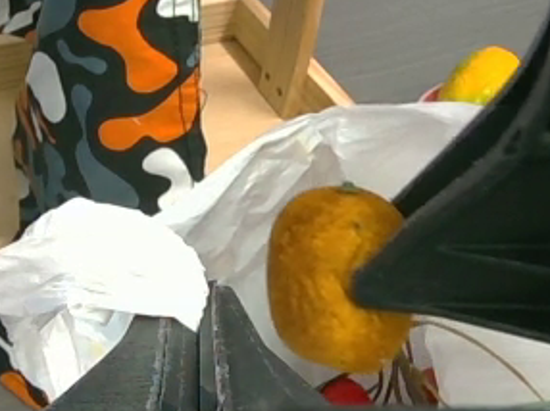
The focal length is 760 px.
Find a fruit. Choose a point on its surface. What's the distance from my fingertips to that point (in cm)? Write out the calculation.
Where the fingertips would meet: pixel (194, 302), depth ~ 14.9 cm
Fruit: pixel (327, 233), depth ~ 25.5 cm
Ahead = object depth - fingertip depth = 25.5 - 14.9 = 10.6 cm
Right of the fingertips ~ 4.3 cm
Down from the fingertips ~ -1.0 cm
Total distance = sqrt(ahead**2 + right**2 + down**2) = sqrt(10.6**2 + 4.3**2 + (-1.0)**2) = 11.5 cm
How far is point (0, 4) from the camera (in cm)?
67.3
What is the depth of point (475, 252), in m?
0.224
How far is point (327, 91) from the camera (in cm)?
61.4
